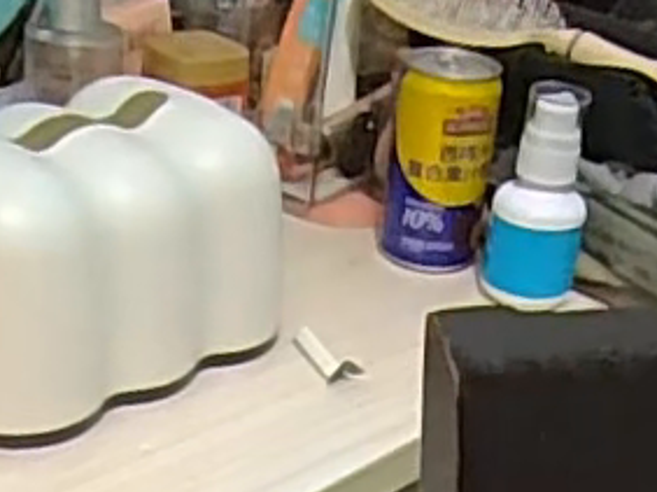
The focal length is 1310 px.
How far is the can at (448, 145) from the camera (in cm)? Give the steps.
Endpoints: (452, 46), (423, 271)
Real span ≈ 12.8 cm
Apparent span = √((452 − 423)² + (271 − 46)²) = 227 px
Depth = focal length × real span / apparent span = 1310 × 12.8 / 227 = 73.9 cm
